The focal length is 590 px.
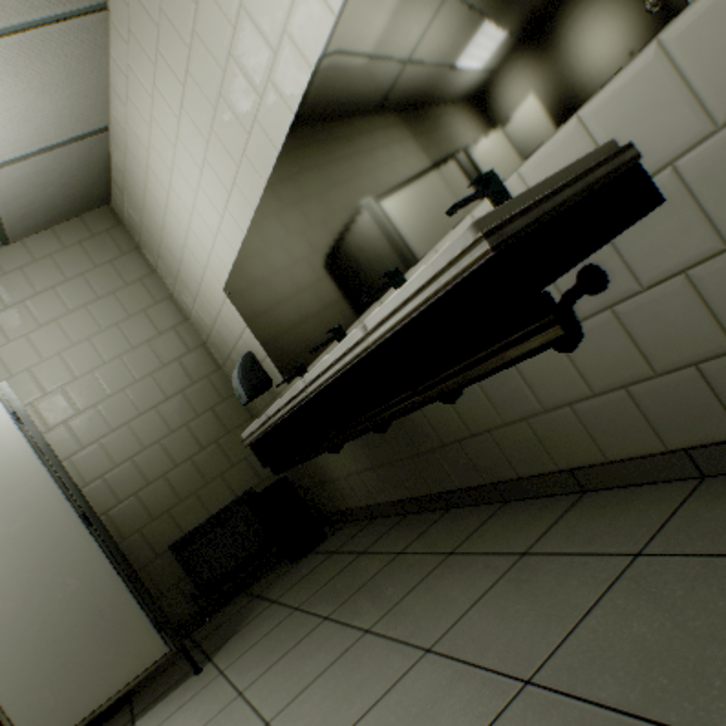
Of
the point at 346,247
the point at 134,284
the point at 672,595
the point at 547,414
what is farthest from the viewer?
the point at 134,284

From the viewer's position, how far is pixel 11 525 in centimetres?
300

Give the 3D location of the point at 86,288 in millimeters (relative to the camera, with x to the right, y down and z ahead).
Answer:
(-2257, -595, 4699)

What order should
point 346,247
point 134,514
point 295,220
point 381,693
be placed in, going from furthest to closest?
point 134,514, point 295,220, point 346,247, point 381,693

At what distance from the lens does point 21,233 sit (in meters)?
4.51

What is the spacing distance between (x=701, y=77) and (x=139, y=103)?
3.17 meters

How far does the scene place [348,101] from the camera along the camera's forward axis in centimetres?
222

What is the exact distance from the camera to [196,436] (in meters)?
4.69

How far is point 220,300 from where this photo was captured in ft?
13.8

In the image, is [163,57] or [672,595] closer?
[672,595]

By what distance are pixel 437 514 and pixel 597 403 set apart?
4.58 feet

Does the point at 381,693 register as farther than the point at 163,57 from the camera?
No

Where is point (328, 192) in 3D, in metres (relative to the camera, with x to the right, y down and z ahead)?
(-0.16, -0.73, 2.59)

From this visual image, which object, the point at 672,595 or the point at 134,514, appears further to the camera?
the point at 134,514

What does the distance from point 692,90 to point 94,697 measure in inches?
140

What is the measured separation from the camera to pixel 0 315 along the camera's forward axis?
4.38m

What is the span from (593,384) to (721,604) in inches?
33.7

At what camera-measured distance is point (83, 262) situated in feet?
15.6

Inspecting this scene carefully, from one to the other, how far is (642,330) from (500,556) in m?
0.97

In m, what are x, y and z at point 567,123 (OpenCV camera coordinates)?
(0.54, -0.63, 1.64)

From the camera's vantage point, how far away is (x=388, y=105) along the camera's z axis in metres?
2.08

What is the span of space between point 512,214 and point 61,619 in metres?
3.05

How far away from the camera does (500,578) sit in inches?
79.3
